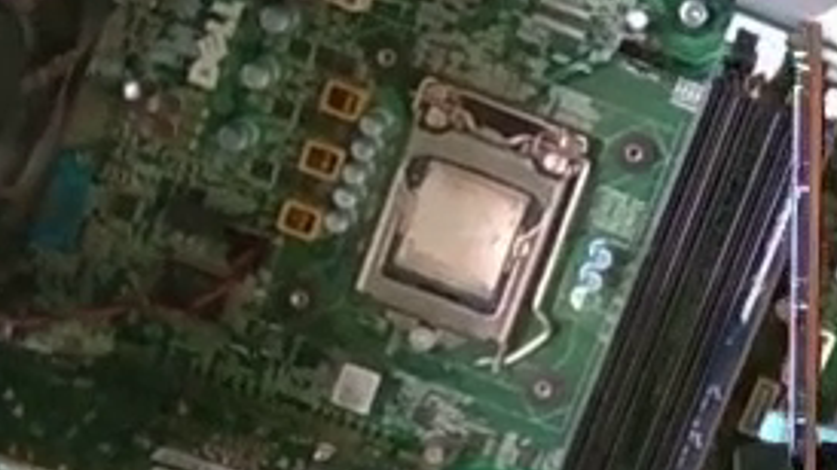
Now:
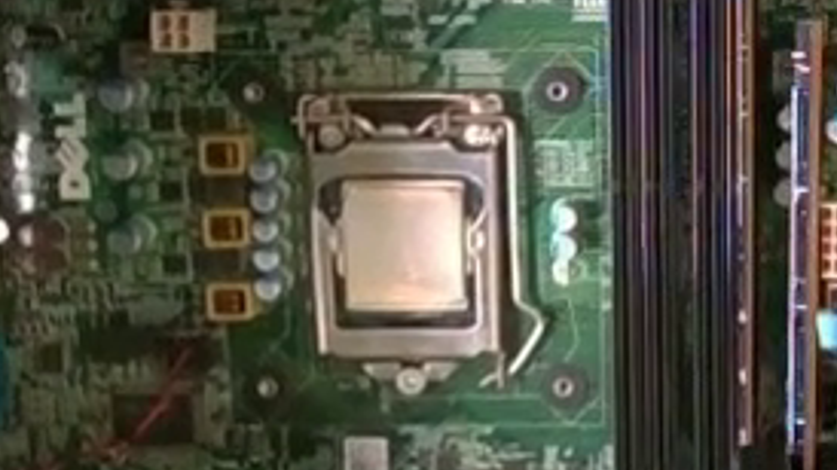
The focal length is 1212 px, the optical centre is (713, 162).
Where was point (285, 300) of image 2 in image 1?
[342, 234]
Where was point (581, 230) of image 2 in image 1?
[611, 271]
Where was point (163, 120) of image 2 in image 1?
[300, 49]
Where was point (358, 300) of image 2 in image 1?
[406, 258]
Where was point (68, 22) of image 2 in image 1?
out of view
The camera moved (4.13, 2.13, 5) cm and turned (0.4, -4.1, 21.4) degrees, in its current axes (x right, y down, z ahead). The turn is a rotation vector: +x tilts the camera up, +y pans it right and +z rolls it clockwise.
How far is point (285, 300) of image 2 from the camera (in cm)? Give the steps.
In image 1: (342, 234)
Lens distortion: small
Without the rotation = (342, 234) rotated by (-0.4, 4.1, -21.4) degrees = (485, 353)
Disparity in x = 485 − 285 = 200 px
Pixels from centre = 485 − 713 = -228 px
Depth = (focal length × move right − pixels from centre × move ahead) / disparity = (1212 × 4.13 − (-228) × 5) / 200 = (5005.56 − (-1140)) / 200 = 6145.56 / 200 = 30.7 cm
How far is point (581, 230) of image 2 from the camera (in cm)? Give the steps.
In image 1: (611, 271)
Lens distortion: small
Without the rotation = (611, 271) rotated by (-0.4, 4.1, -21.4) degrees = (744, 293)
Disparity in x = 744 − 581 = 163 px
Pixels from centre = 744 − 713 = 31 px
Depth = (focal length × move right − pixels from centre × move ahead) / disparity = (1212 × 4.13 − 31 × 5) / 163 = (5005.56 − 155) / 163 = 4850.56 / 163 = 29.8 cm
